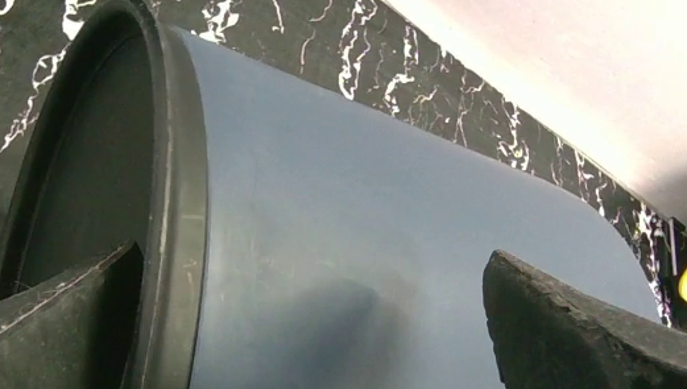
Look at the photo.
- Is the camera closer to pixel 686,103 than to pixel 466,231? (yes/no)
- no
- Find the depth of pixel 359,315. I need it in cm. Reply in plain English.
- The depth is 15.5 cm.
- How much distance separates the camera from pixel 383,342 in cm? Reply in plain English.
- 15.7 cm, roughly.
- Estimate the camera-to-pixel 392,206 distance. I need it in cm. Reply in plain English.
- The depth is 17.7 cm.
